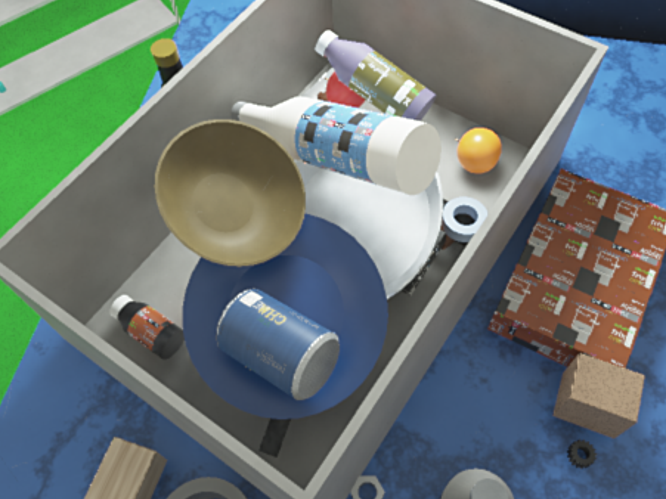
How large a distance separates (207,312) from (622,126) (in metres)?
0.668

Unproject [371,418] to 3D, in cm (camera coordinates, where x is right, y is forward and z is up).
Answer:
(3.4, 59.2, -15.0)

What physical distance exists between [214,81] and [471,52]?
34.6 centimetres

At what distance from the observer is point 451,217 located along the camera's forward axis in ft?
2.689

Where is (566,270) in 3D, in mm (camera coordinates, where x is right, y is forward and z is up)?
(283, 799, -25)

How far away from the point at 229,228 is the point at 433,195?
237mm

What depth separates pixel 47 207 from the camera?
0.680 m

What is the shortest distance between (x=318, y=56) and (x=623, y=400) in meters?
0.644

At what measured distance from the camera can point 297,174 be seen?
2.427 feet

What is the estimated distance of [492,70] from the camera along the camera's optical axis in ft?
2.875

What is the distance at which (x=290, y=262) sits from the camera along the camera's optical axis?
0.752 m

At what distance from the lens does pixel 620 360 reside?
2.438 feet

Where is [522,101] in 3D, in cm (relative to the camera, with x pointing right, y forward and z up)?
(25.9, 88.8, 20.3)

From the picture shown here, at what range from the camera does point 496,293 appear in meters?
0.850

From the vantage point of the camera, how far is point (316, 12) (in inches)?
36.89

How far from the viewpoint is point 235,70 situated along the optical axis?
2.750 feet

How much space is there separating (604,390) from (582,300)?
114mm
